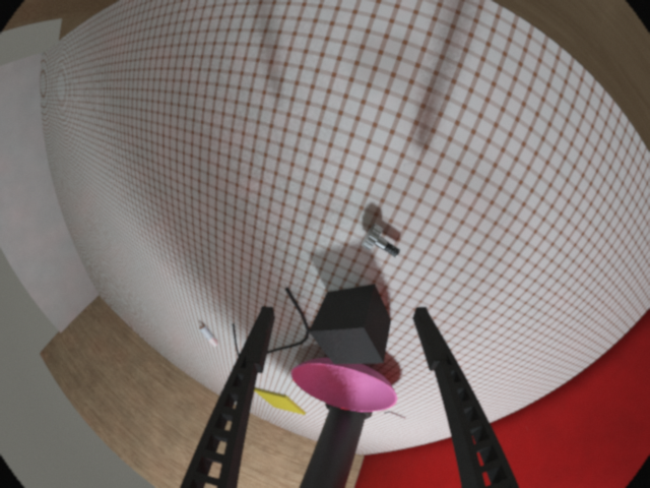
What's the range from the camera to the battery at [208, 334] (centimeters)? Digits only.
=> 38.7
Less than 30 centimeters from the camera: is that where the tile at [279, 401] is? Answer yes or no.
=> no
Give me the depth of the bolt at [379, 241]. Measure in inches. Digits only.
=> 6.7
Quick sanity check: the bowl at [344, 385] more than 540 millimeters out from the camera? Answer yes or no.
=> no
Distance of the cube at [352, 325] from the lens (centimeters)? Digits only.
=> 17.6
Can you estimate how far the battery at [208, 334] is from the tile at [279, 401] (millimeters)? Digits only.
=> 248
